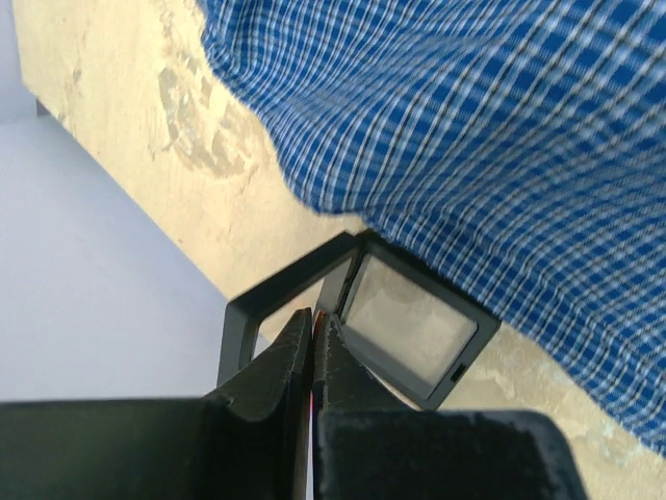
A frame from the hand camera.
pixel [136, 116] vs pixel [491, 352], which is further away pixel [136, 116]
Distance of pixel [107, 163] from the lens? Report lengths in centimeters. No need to be exact. Just the number. 30
pixel [521, 343] vs pixel [527, 171], which is further away pixel [521, 343]
How far does the camera sit from pixel [405, 241]? Report lengths in centimeters. No need to be exact. Just the number. 17
Estimate how far from the lens pixel [441, 476] is. Report lengths in centimeters. No need to be exact. Just the number. 3
Estimate how far pixel [441, 476] lies from pixel [136, 116] in the physical scene. Report lengths in centimeters. No need to be exact. Just the number. 28
